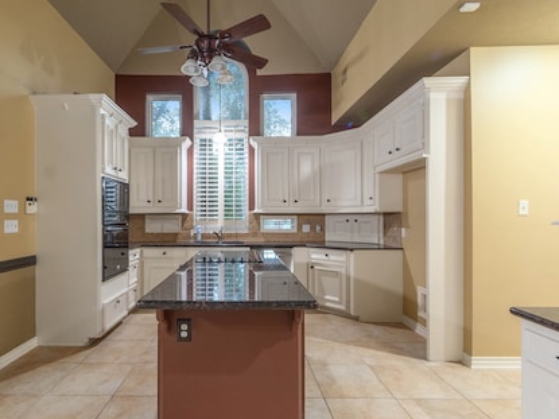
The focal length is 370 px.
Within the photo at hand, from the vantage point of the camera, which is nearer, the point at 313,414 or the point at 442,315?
the point at 313,414

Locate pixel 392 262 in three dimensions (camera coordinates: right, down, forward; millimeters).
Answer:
(1307, 626, 4613)

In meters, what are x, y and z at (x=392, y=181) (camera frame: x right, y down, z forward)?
(1.33, -0.34, 4.70)

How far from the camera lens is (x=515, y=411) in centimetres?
265

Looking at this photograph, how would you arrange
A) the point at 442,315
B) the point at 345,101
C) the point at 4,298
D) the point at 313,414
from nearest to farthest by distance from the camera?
the point at 313,414 < the point at 4,298 < the point at 442,315 < the point at 345,101

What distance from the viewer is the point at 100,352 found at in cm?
329

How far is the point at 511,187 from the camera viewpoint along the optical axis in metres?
3.32

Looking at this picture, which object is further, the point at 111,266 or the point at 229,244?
the point at 229,244

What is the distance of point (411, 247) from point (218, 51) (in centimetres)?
295

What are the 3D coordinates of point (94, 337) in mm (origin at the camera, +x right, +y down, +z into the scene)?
(-1840, 1271, 3437)

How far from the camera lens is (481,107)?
3305 mm

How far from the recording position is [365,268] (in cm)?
460

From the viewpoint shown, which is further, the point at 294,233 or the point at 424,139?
the point at 294,233

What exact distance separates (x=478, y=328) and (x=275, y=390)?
2.14 metres

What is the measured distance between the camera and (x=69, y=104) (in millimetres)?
3383

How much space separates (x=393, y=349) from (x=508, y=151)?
6.63 feet

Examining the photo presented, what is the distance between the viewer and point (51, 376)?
2737mm

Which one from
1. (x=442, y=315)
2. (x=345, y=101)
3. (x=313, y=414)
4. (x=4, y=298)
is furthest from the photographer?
(x=345, y=101)

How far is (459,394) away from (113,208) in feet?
11.6

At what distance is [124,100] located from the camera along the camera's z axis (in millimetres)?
5557

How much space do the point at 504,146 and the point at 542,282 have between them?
1.16 m

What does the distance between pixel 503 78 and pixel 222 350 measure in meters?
3.10

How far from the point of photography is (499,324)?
11.0 ft
